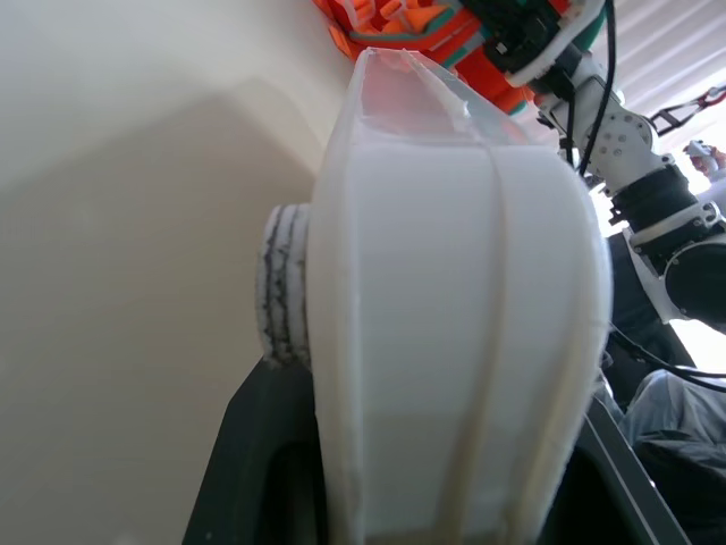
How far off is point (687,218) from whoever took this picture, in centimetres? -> Depth: 34.6 centimetres.
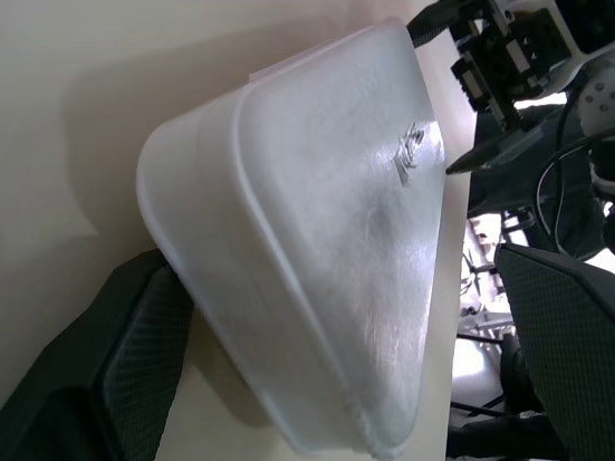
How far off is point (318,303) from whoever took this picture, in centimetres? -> Depth: 7.5 centimetres.
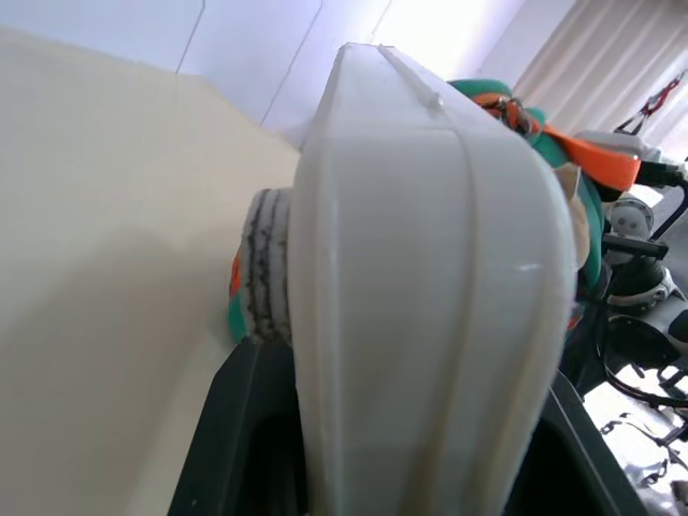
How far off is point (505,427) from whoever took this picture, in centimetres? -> Depth: 6.1 centimetres.
